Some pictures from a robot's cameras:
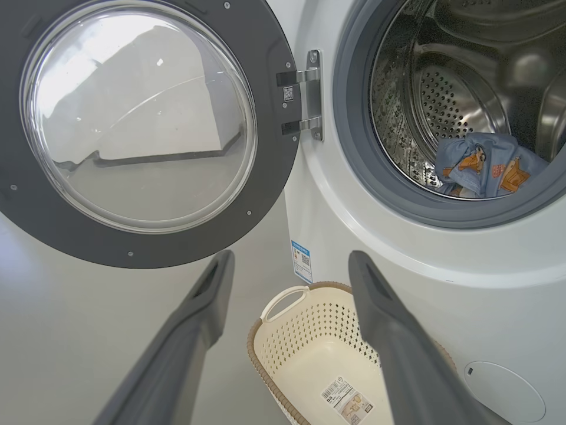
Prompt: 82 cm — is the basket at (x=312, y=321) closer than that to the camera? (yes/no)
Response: yes

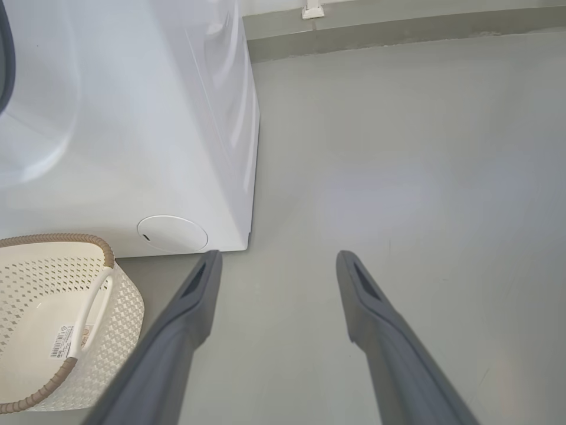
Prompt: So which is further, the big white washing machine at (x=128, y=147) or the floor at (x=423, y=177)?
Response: the floor

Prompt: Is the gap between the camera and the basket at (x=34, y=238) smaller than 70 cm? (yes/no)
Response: yes

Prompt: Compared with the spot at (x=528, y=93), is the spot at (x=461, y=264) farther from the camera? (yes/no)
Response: no

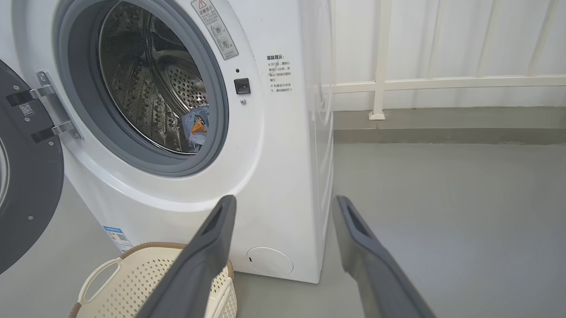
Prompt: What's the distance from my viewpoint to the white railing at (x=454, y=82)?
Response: about 101.2 cm

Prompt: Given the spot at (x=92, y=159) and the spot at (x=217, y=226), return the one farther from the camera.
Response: the spot at (x=92, y=159)

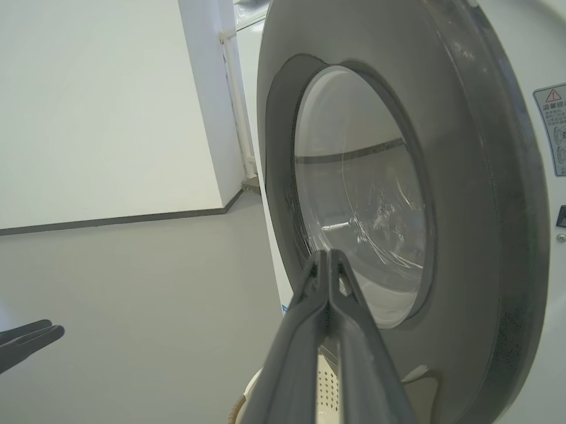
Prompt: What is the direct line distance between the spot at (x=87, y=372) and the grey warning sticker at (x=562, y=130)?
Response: about 101.7 cm

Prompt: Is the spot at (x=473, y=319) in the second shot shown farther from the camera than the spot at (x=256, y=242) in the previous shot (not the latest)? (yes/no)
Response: no

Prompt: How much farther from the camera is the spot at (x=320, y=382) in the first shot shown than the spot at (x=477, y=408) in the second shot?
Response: 18.6 cm

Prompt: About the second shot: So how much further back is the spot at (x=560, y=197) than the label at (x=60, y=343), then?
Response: about 6.7 cm

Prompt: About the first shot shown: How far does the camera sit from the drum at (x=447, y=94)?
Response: about 59.7 cm

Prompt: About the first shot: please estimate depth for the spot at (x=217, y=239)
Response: about 49.3 cm

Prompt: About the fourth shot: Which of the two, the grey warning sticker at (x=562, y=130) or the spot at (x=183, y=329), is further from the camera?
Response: the spot at (x=183, y=329)

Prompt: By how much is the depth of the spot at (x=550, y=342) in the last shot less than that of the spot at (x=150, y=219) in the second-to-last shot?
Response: 28.5 cm

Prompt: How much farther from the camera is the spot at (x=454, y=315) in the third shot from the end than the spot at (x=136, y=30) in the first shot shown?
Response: 8.1 cm

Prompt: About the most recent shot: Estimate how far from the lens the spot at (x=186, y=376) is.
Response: about 70.4 cm

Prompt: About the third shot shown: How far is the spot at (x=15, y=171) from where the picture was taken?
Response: about 37.8 cm

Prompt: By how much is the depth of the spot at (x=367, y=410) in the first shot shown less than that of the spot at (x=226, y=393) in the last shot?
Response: 17.1 cm

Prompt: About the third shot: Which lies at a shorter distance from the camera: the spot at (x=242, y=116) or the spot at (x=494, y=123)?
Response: the spot at (x=242, y=116)

